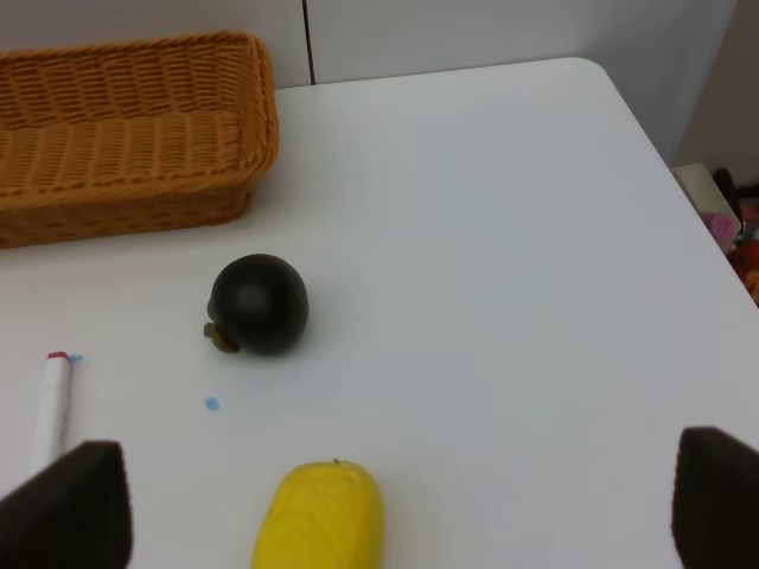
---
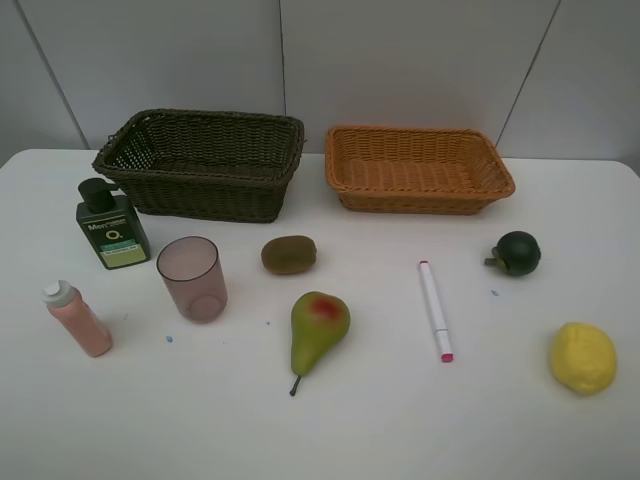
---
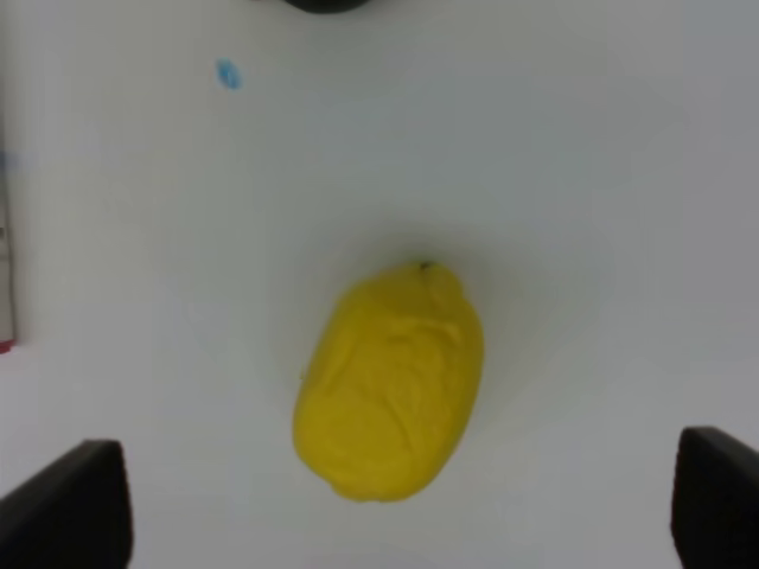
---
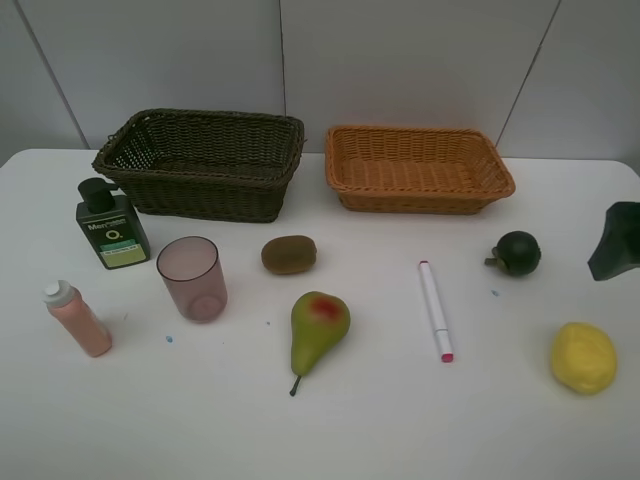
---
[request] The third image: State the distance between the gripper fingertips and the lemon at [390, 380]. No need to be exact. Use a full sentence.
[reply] From the fingertips, the distance to the lemon at [390, 380] comes to 114 mm.
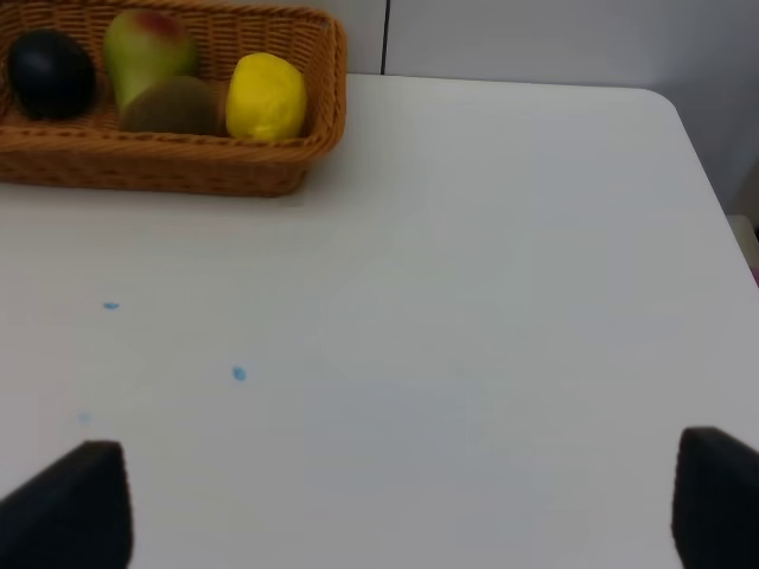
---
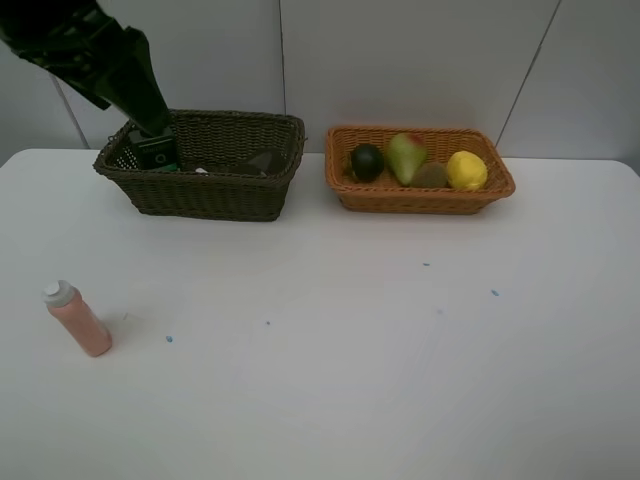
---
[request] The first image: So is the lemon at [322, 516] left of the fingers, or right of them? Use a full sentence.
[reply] The side of the gripper that the lemon at [322, 516] is on is the left.
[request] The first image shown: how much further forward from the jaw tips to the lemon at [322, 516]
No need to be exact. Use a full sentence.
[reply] The lemon at [322, 516] lies ahead of the gripper tips, along the gripper axis, by 168 mm.
